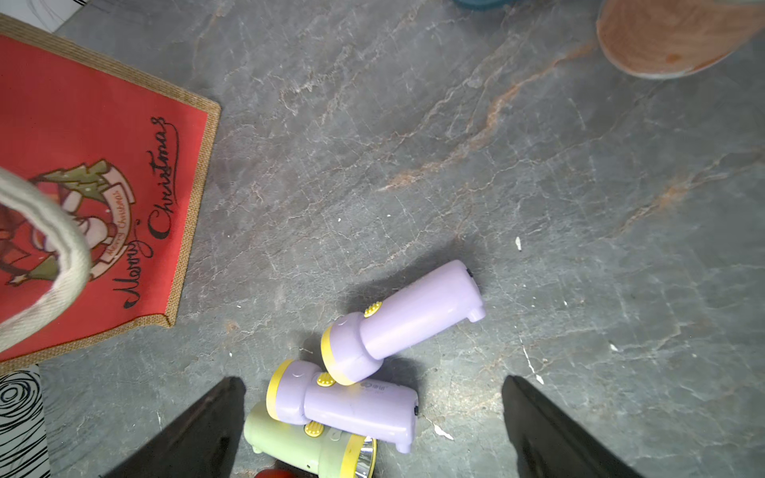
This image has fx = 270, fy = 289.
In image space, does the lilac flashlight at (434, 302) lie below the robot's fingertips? No
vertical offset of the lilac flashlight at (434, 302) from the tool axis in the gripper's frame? Down 27 mm
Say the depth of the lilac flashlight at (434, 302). 177 mm
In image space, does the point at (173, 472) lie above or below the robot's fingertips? Below
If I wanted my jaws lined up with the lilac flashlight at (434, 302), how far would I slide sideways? Right 38 mm
